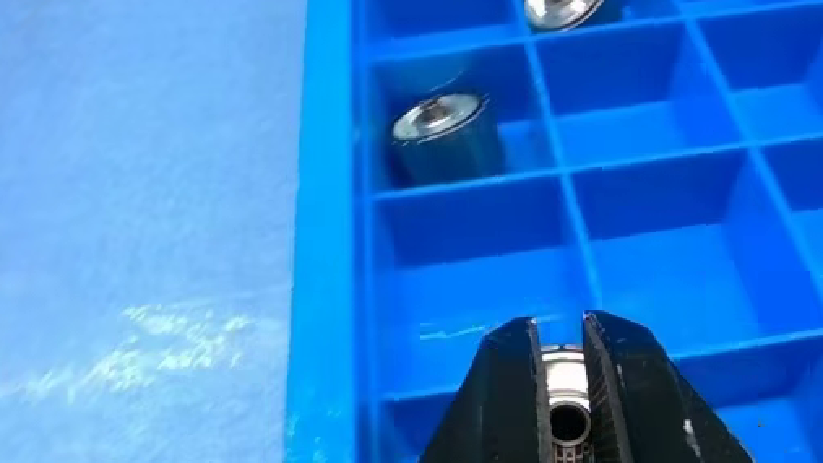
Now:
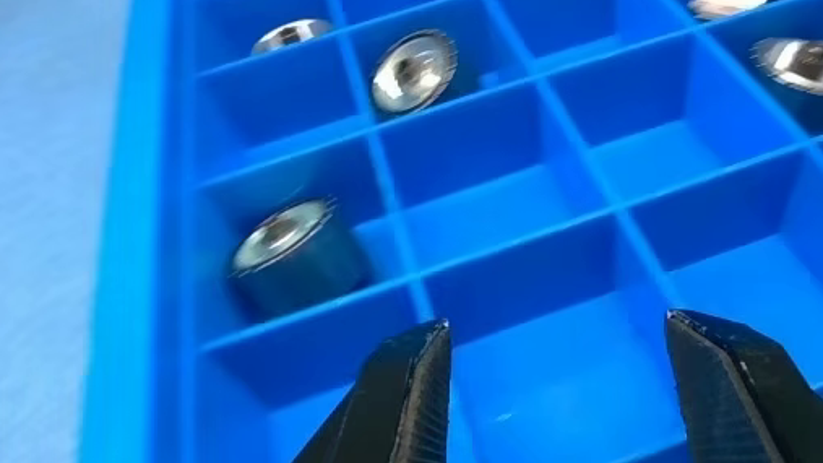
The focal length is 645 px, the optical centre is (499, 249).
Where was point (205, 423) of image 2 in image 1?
[379, 255]
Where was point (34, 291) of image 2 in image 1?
[184, 134]
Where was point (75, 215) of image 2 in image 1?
[222, 73]
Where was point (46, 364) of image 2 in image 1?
[193, 199]
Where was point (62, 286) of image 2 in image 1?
[209, 134]
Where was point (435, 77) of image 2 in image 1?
[587, 1]
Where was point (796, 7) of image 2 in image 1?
out of view
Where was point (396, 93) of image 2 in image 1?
[542, 11]
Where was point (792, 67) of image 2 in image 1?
out of view
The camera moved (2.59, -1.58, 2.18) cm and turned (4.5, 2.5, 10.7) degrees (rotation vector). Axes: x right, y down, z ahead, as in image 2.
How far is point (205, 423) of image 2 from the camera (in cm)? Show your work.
Match in image 1: (379, 255)
Lens distortion: small
Corrected for the turn = (379, 255) rotated by (-4.5, -2.5, -10.7) degrees = (357, 331)
Shift in x = 357 − 205 = 152 px
Pixels from centre = 357 − 499 = -142 px
Depth = (focal length × move right − pixels from centre × move ahead) / shift = (645 × 2.59 − (-142) × 2.18) / 152 = (1670.55 − (-309.56)) / 152 = 1980.11 / 152 = 13.0 cm
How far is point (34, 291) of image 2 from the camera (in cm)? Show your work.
Match in image 1: (184, 134)
Lens distortion: small
Corrected for the turn = (184, 134) rotated by (-4.5, -2.5, -10.7) degrees = (139, 247)
Shift in x = 139 − 34 = 105 px
Pixels from centre = 139 − 499 = -360 px
Depth = (focal length × move right − pixels from centre × move ahead) / shift = (645 × 2.59 − (-360) × 2.18) / 105 = (1670.55 − (-784.8)) / 105 = 2455.35 / 105 = 23.4 cm
